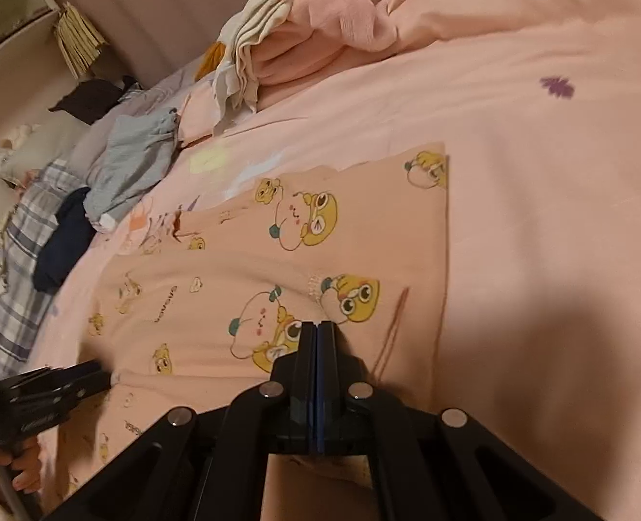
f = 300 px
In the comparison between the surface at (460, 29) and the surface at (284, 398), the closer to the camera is the surface at (284, 398).
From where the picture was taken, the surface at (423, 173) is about 13.2 cm away.
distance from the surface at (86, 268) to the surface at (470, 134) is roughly 59.5 cm
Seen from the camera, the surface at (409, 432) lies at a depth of 6.0 cm.
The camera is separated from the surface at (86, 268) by 42.2 cm.
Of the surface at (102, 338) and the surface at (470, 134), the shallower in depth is the surface at (470, 134).
